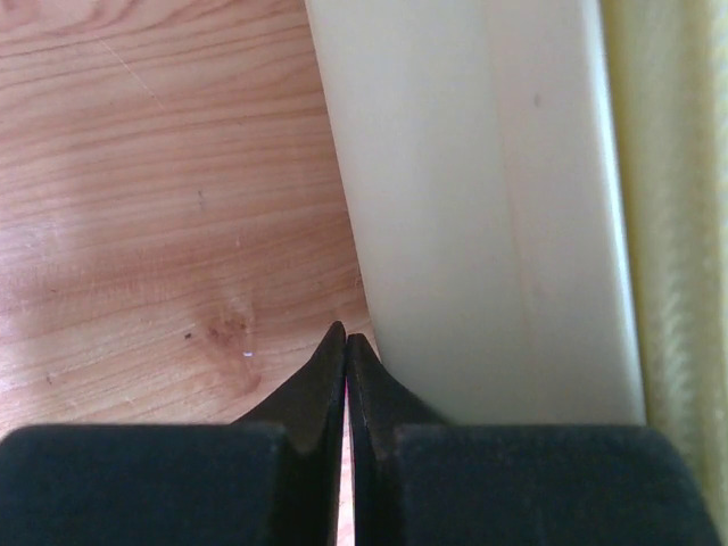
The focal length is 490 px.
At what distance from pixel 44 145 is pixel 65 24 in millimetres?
29

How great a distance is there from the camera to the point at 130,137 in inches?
4.87

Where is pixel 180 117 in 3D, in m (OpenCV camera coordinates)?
(-0.049, -0.041, 0.128)

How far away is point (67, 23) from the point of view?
11.5 centimetres

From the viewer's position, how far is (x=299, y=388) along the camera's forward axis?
9.6 centimetres

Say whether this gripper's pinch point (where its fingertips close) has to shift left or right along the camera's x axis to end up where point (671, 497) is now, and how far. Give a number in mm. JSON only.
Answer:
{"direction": "right", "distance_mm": 23}

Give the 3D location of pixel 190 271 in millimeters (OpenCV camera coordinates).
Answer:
(-48, 0, 135)

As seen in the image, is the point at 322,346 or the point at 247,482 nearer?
the point at 247,482

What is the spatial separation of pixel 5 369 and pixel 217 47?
98mm

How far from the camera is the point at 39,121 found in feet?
0.38

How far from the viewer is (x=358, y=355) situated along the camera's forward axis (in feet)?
0.39

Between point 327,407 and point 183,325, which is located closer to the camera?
point 327,407

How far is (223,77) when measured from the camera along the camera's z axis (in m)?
0.13

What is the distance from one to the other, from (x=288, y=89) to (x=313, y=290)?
0.06 meters

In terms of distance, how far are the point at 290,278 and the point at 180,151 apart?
0.05 m

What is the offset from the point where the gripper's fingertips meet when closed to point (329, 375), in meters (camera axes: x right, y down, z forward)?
(-0.004, 0.002, -0.046)

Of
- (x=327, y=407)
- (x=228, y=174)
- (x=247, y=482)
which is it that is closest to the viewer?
(x=247, y=482)

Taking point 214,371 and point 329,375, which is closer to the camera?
point 329,375

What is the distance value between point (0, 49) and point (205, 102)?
0.05 metres

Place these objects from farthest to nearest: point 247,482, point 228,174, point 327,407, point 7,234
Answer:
1. point 228,174
2. point 7,234
3. point 327,407
4. point 247,482

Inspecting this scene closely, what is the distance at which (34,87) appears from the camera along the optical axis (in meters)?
0.11

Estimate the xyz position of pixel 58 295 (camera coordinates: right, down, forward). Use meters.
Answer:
(-0.077, 0.006, 0.121)

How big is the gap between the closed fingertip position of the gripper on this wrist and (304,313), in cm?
1.7

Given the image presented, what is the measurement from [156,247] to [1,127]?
4.3 centimetres

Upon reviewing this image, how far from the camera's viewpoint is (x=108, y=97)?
0.12 metres

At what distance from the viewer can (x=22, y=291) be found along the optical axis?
11.7 centimetres
